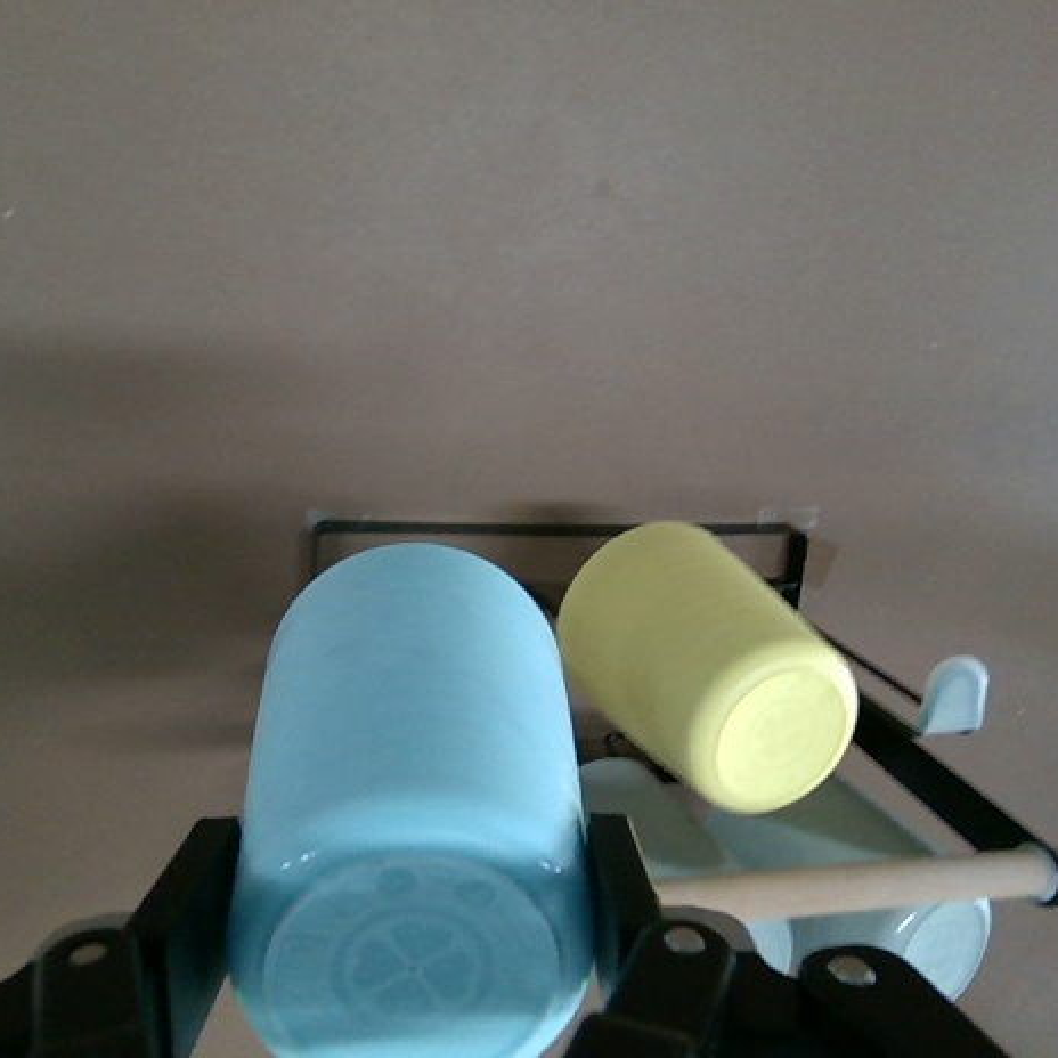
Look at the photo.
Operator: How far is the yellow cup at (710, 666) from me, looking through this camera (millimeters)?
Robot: The depth is 281 mm.
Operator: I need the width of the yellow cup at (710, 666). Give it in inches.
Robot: 2.8 in
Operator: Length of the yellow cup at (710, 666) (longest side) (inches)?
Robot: Probably 4.3 in.
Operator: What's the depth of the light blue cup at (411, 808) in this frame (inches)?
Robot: That's 5.4 in.
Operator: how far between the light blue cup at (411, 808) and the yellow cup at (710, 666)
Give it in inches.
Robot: Roughly 6.6 in in a straight line.
